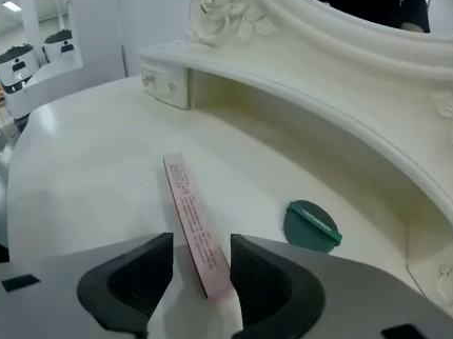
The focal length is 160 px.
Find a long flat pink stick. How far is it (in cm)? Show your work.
Location: (193, 223)
Edges: (182, 230), (212, 219)
Size in pixels = √((212 - 182)² + (230 - 219)²) = 32 px
Physical size ≈ 2.3 cm
Depth = focal length × physical size / size in pixels = 160 × 2.3 / 32 = 11.5 cm
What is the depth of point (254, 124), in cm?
25.4
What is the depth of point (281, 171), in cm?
18.2
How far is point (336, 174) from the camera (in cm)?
18.0
